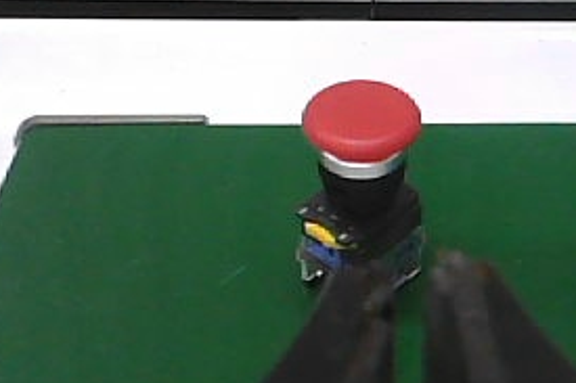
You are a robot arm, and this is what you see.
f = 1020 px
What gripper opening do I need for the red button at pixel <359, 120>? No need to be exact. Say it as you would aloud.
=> four centimetres
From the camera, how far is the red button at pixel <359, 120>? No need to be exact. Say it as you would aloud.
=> thirty-three centimetres
